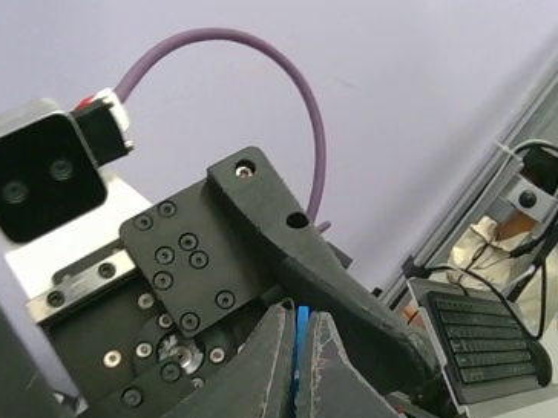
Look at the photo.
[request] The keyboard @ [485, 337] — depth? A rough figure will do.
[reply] 83 cm
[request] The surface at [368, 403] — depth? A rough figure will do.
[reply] 8 cm
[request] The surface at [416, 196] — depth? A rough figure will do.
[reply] 80 cm
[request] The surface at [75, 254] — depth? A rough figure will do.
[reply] 24 cm
